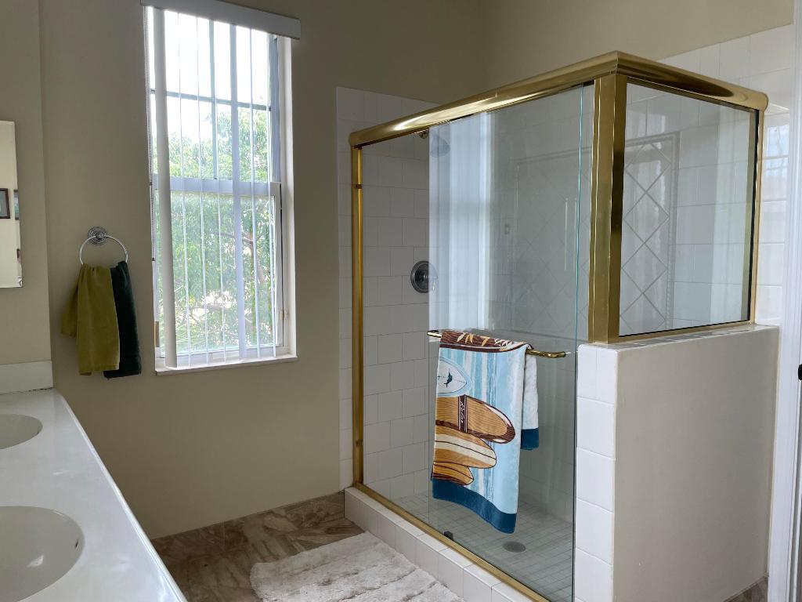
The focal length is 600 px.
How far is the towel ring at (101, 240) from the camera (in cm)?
234.2
